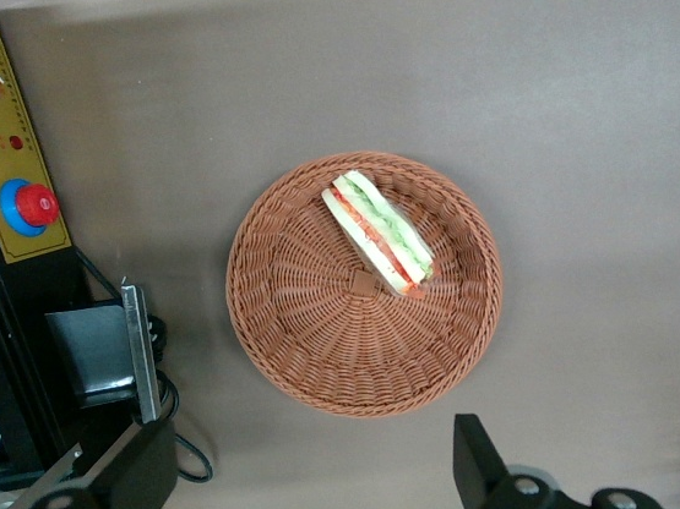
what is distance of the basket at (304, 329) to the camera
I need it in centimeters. 56 centimeters.
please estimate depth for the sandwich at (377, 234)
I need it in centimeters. 44 centimeters.
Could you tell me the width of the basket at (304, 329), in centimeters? 29 centimeters.
